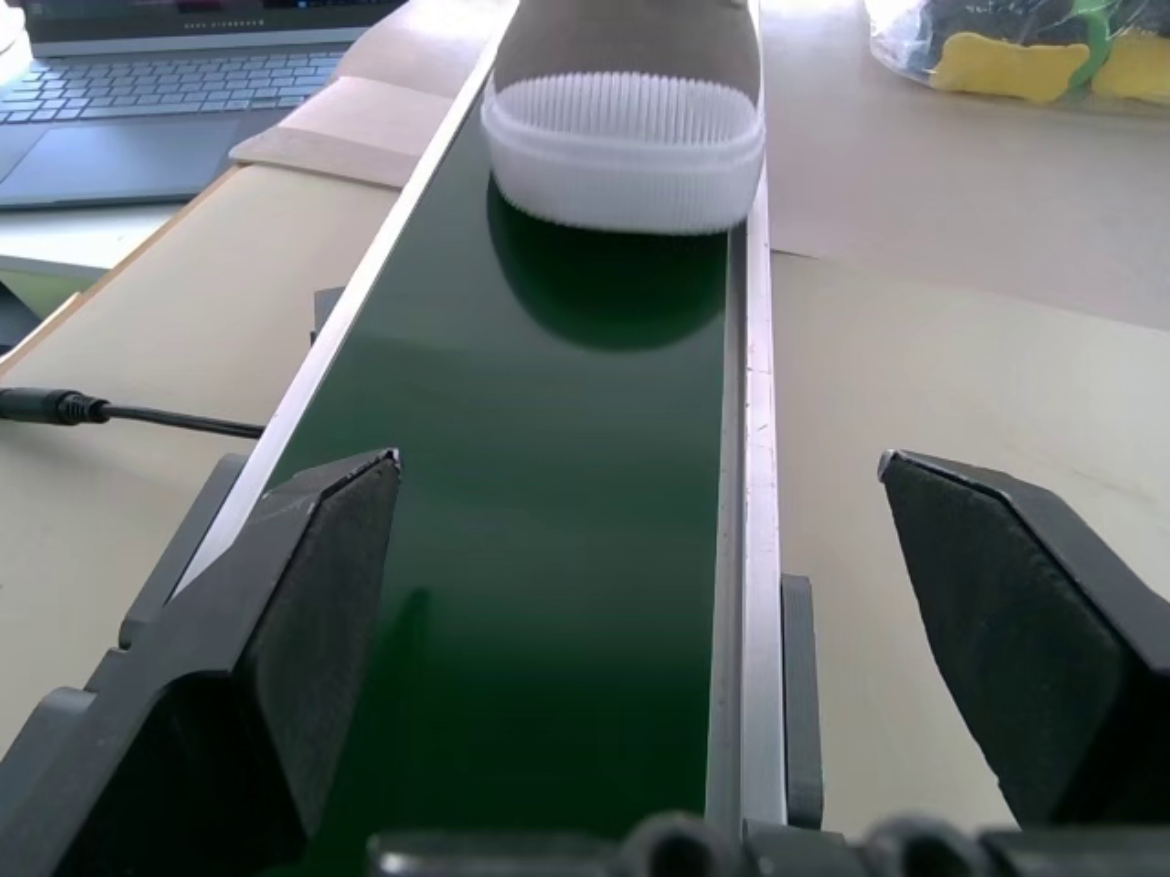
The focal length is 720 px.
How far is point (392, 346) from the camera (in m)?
0.144
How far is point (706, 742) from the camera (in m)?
0.100
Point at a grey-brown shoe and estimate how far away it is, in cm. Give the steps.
Pixel: (624, 119)
Edges: (483, 116), (761, 116)
Span in pixels = 761 - 483 = 278 px
Real span ≈ 6.3 cm
Depth = focal length · real span / span in pixels = 720 · 6.3 / 278 = 16.3 cm
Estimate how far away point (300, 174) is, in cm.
31.6
